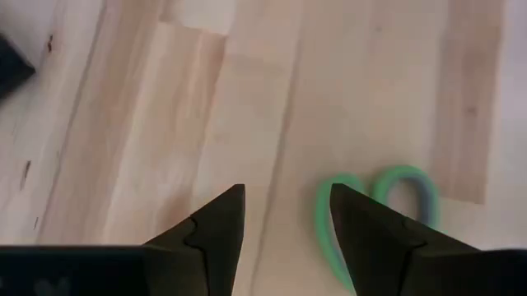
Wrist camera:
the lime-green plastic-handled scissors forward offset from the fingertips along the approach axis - 2 in
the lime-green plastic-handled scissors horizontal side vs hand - right
